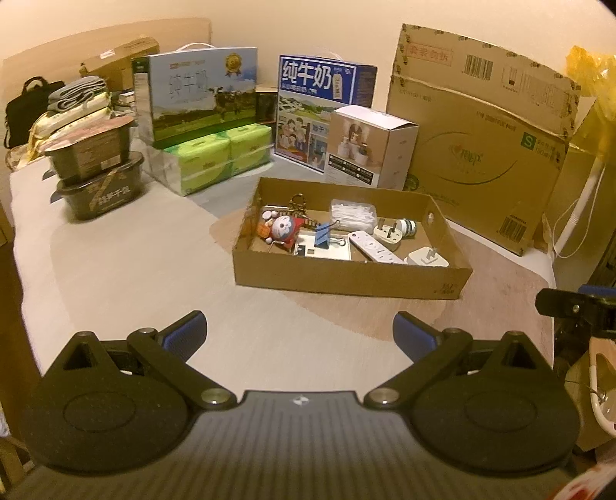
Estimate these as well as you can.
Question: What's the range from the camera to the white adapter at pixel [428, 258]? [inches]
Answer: The depth is 16.4 in.

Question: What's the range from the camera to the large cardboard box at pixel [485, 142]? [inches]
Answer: The depth is 17.7 in.

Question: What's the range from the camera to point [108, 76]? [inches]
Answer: The depth is 36.8 in.

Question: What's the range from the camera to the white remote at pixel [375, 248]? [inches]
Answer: The depth is 17.9 in.

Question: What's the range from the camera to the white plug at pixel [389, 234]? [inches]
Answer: The depth is 18.5 in.

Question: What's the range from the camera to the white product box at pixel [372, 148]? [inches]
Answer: The depth is 19.2 in.

